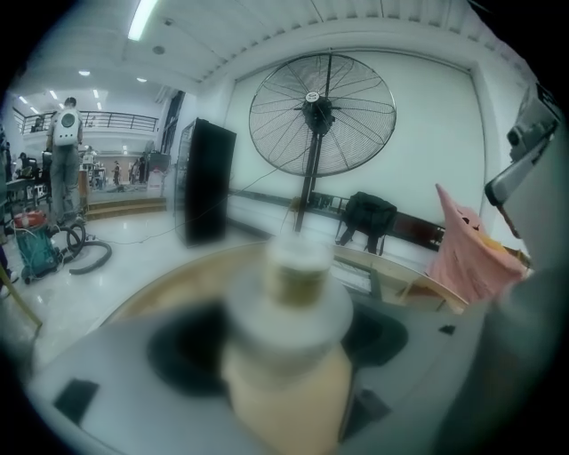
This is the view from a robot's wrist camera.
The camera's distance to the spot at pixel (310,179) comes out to 73 cm.
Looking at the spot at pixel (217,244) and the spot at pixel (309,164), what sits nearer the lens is the spot at pixel (309,164).
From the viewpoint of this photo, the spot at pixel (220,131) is 93 cm away.
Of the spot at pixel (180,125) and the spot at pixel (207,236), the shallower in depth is the spot at pixel (207,236).
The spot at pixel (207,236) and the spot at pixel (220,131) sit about 94 cm from each other.
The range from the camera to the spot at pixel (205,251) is 107 cm.
